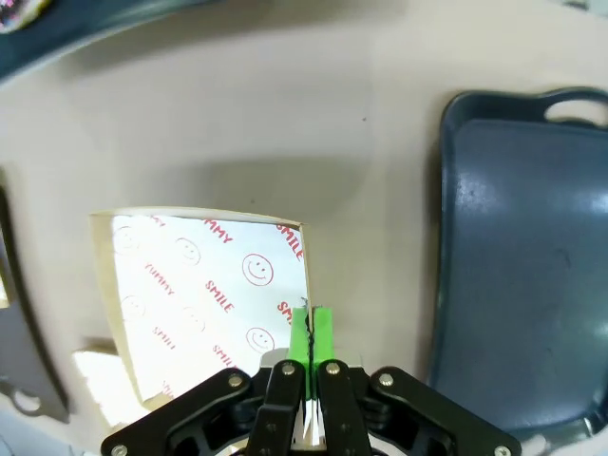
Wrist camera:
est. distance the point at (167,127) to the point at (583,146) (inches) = 14.6
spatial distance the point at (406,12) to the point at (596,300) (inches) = 13.0
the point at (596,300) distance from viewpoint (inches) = 10.2
